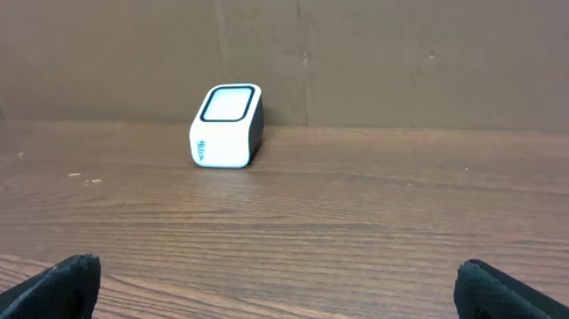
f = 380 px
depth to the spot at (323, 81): 617 millimeters
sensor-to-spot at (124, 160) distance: 602 millimeters
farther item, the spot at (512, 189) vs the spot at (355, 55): the spot at (355, 55)
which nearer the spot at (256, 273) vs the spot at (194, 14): the spot at (256, 273)
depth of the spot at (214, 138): 528 millimeters
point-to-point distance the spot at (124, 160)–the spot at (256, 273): 351 millimeters
